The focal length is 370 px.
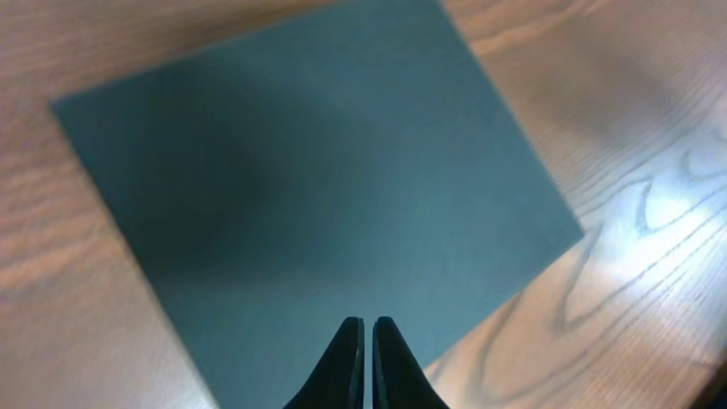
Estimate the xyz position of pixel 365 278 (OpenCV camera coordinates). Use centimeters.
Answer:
(-0.1, 3.5, 17.6)

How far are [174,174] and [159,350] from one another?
122mm

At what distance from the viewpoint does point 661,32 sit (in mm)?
413

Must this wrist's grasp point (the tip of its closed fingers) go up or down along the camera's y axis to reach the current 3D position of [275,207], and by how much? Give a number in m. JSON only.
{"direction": "up", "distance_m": 0.033}

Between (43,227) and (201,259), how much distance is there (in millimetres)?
124

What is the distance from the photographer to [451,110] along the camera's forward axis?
204mm

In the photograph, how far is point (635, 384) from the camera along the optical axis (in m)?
0.329

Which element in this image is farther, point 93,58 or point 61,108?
point 93,58

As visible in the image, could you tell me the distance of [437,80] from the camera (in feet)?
0.670

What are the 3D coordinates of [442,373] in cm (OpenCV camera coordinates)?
(5.6, 12.5, 27.3)

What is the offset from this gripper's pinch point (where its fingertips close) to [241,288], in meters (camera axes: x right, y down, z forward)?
(-0.054, 0.003, 0.067)

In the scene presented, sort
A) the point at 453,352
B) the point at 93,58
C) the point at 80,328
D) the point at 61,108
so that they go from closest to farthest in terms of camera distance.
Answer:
the point at 61,108, the point at 80,328, the point at 93,58, the point at 453,352

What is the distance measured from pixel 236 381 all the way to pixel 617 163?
1.263 feet

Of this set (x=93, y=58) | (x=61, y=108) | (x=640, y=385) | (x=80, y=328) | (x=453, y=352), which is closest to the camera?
(x=61, y=108)

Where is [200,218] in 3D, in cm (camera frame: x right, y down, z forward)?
(-7.3, 0.6, 16.3)

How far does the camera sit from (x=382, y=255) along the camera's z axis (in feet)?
0.592

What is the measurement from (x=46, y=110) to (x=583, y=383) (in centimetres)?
44.1

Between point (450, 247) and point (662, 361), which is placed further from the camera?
point (662, 361)

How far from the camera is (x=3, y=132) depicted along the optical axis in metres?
0.211

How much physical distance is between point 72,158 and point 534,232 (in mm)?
277

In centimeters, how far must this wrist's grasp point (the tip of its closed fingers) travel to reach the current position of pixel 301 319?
7.9

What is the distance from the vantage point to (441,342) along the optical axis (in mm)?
183

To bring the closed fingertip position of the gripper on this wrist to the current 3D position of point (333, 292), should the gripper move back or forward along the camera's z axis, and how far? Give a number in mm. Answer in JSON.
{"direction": "forward", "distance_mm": 76}

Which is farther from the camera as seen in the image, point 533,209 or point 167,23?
point 167,23

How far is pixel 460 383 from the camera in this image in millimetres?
276

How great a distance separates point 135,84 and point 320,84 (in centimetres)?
8.3

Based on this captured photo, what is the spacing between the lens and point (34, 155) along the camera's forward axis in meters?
0.214
